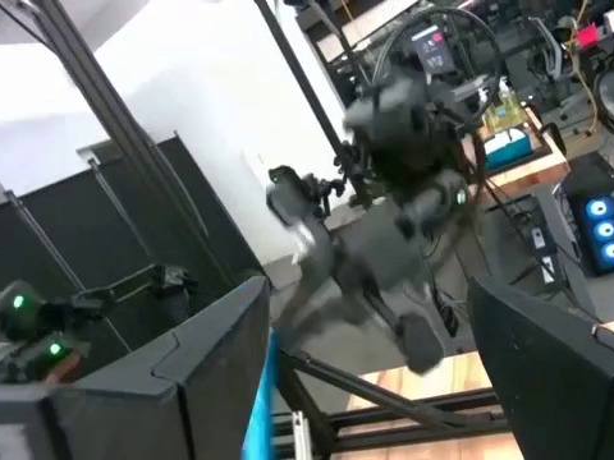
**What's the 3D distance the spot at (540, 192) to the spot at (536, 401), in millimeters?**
approximately 1545 mm

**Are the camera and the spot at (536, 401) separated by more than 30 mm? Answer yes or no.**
yes

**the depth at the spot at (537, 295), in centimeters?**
approximately 183.6 cm

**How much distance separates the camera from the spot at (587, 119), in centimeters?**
approximately 368.2 cm

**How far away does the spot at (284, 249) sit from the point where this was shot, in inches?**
approximately 165.5 in

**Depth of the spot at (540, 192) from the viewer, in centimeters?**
approximately 139.7 cm

